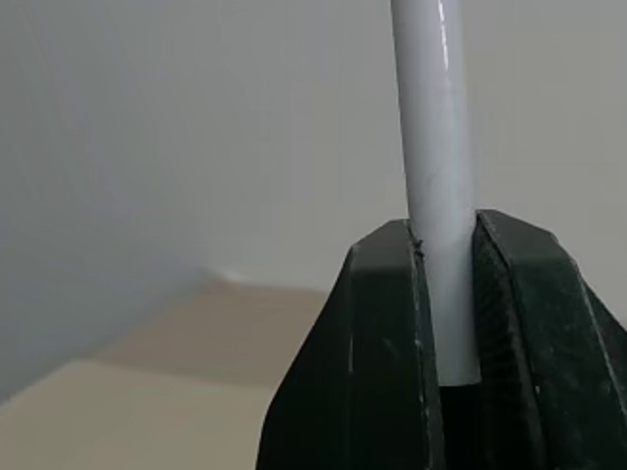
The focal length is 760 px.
How far does the white marker at [433, 115] lie from the point of view of this shot, in mm?

87

Range to the spot at pixel [387, 398], in mm?

63

Could you check which is nearer to the camera, the spot at pixel [536, 387] or the spot at pixel [458, 244]?

spot at pixel [536, 387]

Depth of the spot at pixel [382, 313] from the viewer, in mm?

72

camera to the spot at pixel [368, 267] distance pls
(in mm)

79

Estimate the camera's range to the spot at pixel [431, 292]. (in mm)

86

Give me the depth of the spot at pixel [431, 84]. (in mm)

87

The spot at pixel [431, 292] from the white marker at [433, 115], distance, in mm?

21

